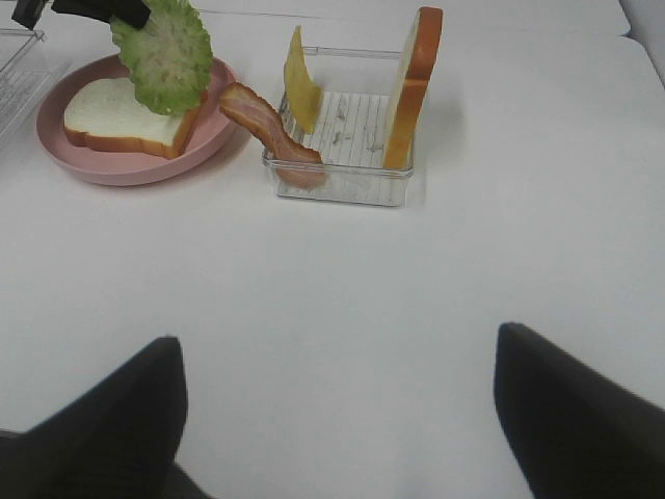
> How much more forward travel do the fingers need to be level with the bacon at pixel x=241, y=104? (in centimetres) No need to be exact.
36 centimetres
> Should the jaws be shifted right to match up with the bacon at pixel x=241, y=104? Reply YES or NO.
NO
